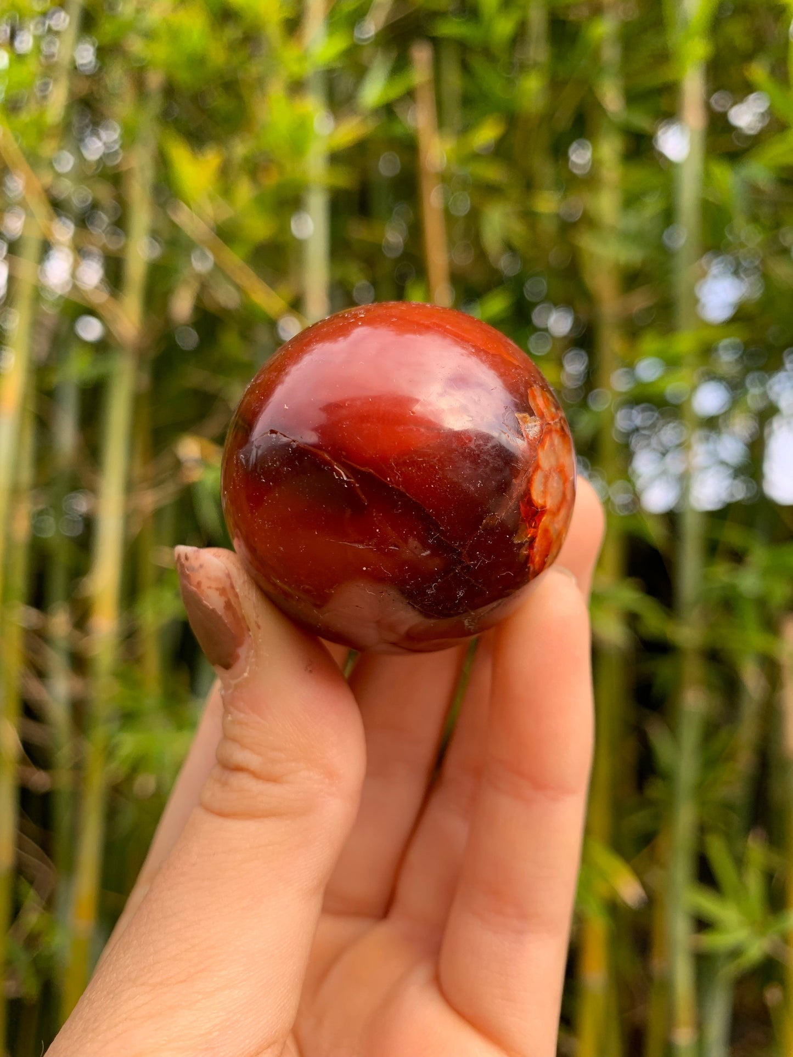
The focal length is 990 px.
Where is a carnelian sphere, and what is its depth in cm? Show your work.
Location: (397, 477)
Edge pixels: (251, 569), (546, 385)
Span in the image = √((546 - 251)² + (569 - 385)²) = 348 px
True span ≈ 4.9 cm
Distance from the camera = focal length × true span / span in the image = 990 × 4.9 / 348 = 13.9 cm
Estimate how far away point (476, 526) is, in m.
0.137
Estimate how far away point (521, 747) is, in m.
0.182
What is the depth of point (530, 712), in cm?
17.9
